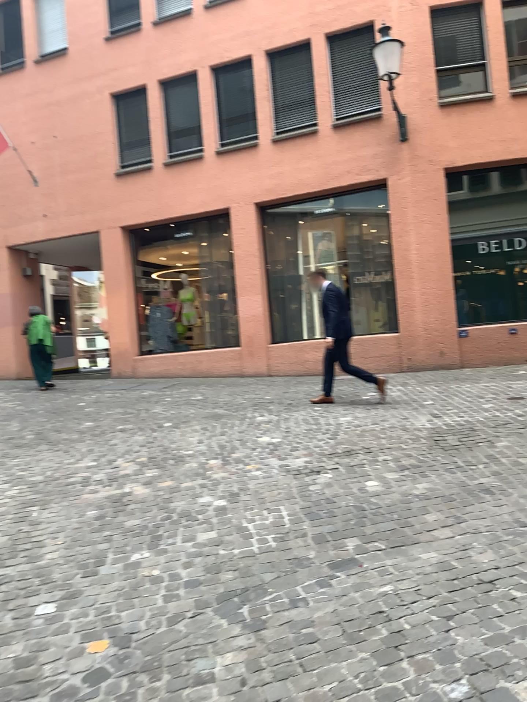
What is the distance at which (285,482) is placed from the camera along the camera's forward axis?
168 inches

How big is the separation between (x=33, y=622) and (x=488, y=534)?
2296 millimetres

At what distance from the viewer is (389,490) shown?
390 cm

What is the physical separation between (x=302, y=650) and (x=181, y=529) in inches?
58.3

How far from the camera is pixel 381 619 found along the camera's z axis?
2.37 meters

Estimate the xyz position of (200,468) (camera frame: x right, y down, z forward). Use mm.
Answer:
(-507, 1029, 4766)

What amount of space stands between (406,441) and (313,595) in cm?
253

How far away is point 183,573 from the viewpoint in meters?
3.04

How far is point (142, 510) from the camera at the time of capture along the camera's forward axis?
155 inches

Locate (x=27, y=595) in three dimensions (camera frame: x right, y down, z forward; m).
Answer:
(-1.19, 1.27, 2.94)

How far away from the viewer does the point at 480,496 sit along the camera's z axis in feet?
11.9

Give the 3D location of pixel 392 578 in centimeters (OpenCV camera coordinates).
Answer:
(61, 110, 272)

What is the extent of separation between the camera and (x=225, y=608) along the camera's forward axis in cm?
266

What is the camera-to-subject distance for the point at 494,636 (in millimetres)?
2127

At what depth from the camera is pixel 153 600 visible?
2785 millimetres
